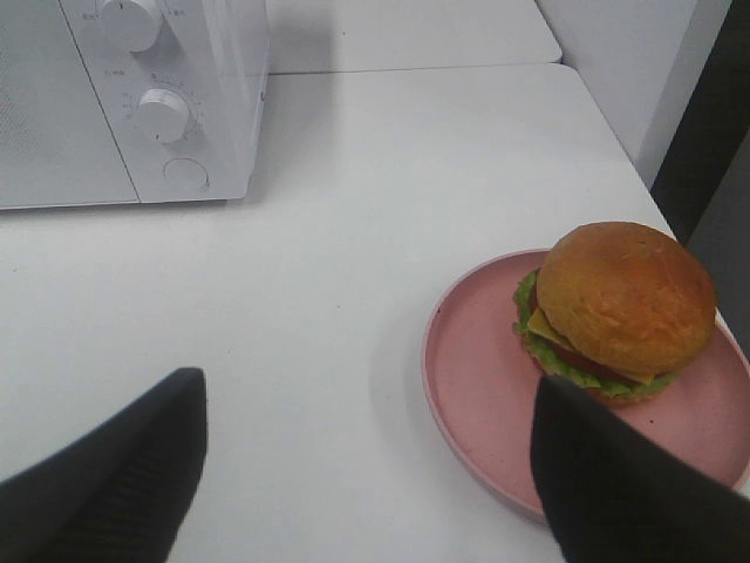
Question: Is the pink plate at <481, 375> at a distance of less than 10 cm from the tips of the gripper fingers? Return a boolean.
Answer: false

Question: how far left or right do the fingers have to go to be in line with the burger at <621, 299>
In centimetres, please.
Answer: Should be 14.5 cm to the right.

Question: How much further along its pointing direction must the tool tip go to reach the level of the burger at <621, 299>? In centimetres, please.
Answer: The burger at <621, 299>: 20.2 cm.

